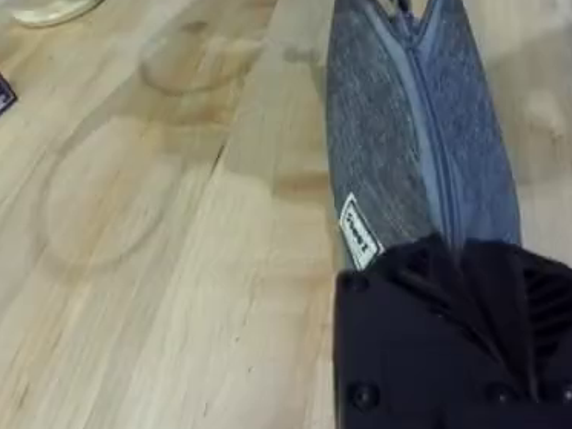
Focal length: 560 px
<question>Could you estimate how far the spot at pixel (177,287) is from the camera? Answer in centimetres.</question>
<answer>31.5 centimetres</answer>
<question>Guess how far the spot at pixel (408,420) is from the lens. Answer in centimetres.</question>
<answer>10.8 centimetres</answer>
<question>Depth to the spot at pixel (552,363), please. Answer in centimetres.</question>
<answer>11.8 centimetres</answer>
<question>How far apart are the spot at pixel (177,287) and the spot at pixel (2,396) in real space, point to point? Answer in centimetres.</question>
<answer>10.0 centimetres</answer>
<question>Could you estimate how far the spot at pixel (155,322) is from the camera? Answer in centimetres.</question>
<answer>30.3 centimetres</answer>
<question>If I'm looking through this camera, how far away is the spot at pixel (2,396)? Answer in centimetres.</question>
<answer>29.5 centimetres</answer>
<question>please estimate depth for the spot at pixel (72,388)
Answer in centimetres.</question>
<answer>28.9 centimetres</answer>
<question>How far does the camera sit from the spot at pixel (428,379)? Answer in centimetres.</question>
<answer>12.2 centimetres</answer>
